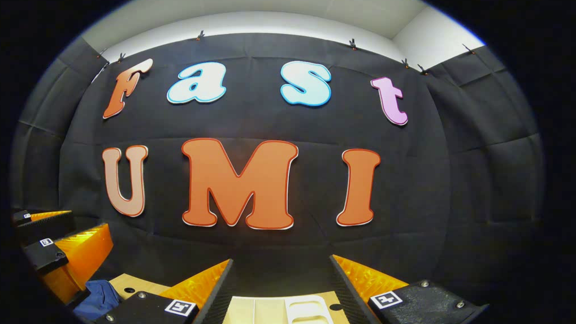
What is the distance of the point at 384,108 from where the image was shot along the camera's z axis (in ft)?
2.120

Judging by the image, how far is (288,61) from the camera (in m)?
0.615

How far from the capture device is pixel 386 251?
585mm

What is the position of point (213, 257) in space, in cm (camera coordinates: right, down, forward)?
(-25.9, 37.8, 51.8)

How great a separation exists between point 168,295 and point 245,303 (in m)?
0.445

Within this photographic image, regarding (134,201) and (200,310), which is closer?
(200,310)

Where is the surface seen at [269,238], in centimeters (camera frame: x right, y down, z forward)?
(-5.8, 28.4, 54.2)

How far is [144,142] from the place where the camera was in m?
0.480

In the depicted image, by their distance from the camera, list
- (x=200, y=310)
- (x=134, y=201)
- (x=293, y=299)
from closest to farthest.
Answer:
1. (x=200, y=310)
2. (x=293, y=299)
3. (x=134, y=201)

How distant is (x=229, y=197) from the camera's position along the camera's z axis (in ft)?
1.725

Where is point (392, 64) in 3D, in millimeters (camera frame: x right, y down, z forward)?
(553, -601, 704)

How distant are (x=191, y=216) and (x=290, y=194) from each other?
33.5 cm

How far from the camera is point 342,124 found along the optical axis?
1.979ft

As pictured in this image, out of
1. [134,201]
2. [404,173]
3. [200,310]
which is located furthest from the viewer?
[404,173]

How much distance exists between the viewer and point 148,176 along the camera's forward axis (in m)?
0.483

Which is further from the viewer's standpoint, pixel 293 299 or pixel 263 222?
pixel 263 222

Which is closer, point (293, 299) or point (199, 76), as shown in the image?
point (293, 299)

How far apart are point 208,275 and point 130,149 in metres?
0.630

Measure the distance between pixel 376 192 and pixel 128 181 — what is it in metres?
0.902

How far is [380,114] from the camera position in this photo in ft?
2.098

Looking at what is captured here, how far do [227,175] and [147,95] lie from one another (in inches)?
18.94

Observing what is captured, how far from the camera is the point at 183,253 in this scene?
49.6 centimetres

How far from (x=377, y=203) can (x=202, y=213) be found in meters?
0.614
